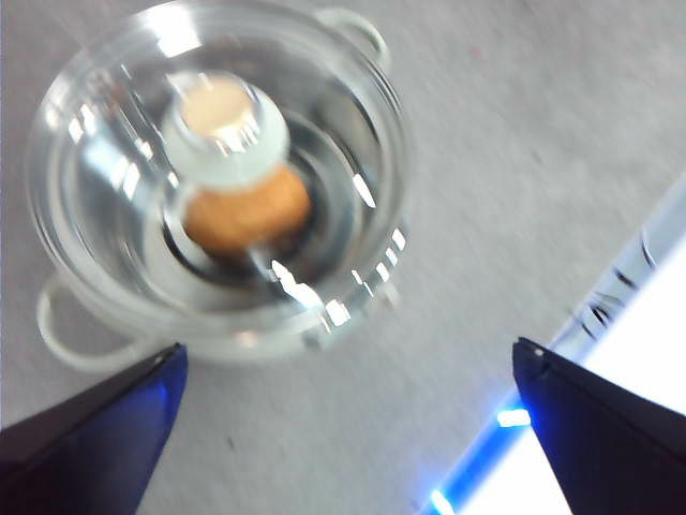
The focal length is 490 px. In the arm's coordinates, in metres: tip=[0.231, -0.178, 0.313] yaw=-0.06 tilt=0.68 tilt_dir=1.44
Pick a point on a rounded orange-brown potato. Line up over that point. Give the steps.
Rounded orange-brown potato: at (248, 209)
Going straight down, the gripper lands at: (333, 408)
Offset right in the picture ≈ -0.064 m
Offset up in the picture ≈ 0.135 m
Picture right, in the arm's axes = (cos(yaw), sin(yaw)) = (cos(-0.06), sin(-0.06)) = (0.998, -0.060)
Picture up, in the arm's axes = (-sin(yaw), cos(yaw)) = (0.060, 0.998)
Move = offset right × picture right + offset up × picture up = -0.064 × (0.998, -0.060) + 0.135 × (0.060, 0.998) = (-0.056, 0.139) m
Target = tip + move = (0.231, -0.178) + (-0.056, 0.139) = (0.175, -0.039) m
Length of the move = √((-0.056)² + 0.139²) = 0.150 m
Lined up before the move (within 0.02 m)? 0.150 ≥ 0.02, so no
